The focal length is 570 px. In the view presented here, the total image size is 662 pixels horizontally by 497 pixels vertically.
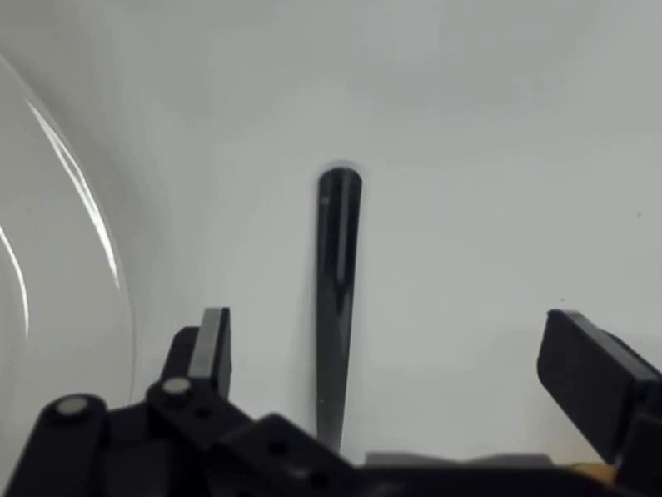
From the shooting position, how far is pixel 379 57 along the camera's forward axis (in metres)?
0.198

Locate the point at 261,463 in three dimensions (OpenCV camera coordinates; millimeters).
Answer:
(-11, 33, 85)

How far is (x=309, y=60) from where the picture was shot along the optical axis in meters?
0.193

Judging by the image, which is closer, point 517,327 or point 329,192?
point 329,192

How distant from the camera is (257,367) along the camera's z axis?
22.2cm

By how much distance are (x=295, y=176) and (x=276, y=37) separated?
47mm

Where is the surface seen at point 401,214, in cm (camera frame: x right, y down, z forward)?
(2.6, -1.3, 21.8)

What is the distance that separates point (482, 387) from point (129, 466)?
180 mm

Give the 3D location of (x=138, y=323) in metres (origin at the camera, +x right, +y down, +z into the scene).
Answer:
(-0.072, 0.028, 0.206)

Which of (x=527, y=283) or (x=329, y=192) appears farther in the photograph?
(x=527, y=283)

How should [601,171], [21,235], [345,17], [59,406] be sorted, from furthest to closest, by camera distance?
[601,171] → [345,17] → [21,235] → [59,406]

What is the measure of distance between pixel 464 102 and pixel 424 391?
0.117 m

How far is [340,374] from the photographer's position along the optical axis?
23.0 centimetres

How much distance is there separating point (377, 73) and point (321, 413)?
0.133 meters

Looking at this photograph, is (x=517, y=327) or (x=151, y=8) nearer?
(x=151, y=8)

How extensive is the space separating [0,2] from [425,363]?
0.655ft

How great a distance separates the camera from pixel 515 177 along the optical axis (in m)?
0.224

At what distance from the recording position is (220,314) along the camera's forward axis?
147 mm

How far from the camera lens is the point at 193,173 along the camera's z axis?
195mm

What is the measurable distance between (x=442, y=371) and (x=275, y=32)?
0.149 meters

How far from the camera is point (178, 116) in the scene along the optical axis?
18.8cm

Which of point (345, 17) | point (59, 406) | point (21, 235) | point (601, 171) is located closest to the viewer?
point (59, 406)

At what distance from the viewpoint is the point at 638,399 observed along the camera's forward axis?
0.401 ft
